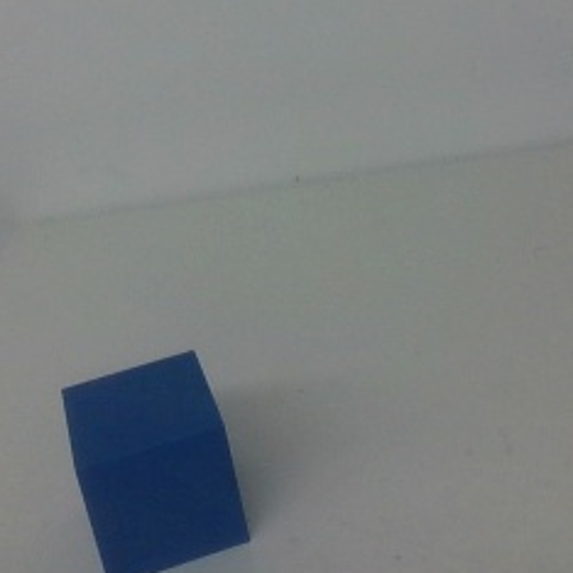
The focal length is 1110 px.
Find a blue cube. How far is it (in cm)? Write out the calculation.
Location: (148, 432)
Opposite edges: (126, 369), (182, 562)
Apparent span = sqrt((182 - 126)^2 + (562 - 369)^2) = 201 px
Physical span: about 6.9 cm
Distance = focal length * physical span / apparent span = 1110 * 6.9 / 201 = 38.1 cm
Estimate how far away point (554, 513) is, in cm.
37.5
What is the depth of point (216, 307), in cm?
53.8
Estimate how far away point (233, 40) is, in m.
0.61
